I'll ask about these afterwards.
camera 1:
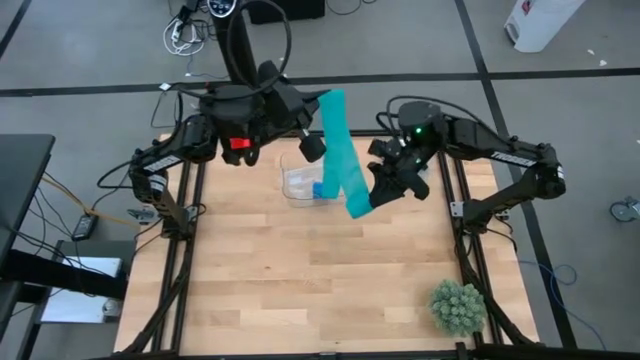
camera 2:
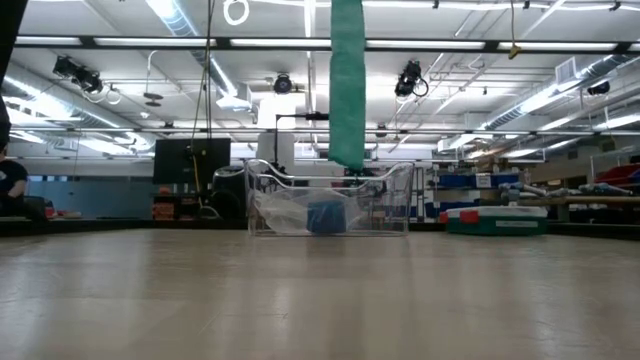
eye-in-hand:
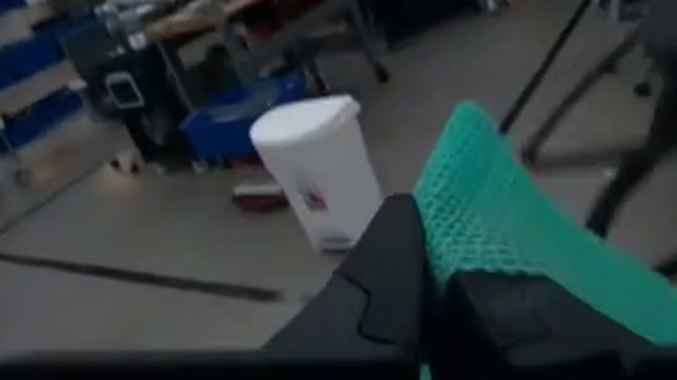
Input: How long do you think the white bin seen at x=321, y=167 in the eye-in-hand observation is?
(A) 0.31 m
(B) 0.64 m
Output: B
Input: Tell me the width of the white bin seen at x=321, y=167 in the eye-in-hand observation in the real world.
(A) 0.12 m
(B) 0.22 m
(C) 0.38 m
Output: C
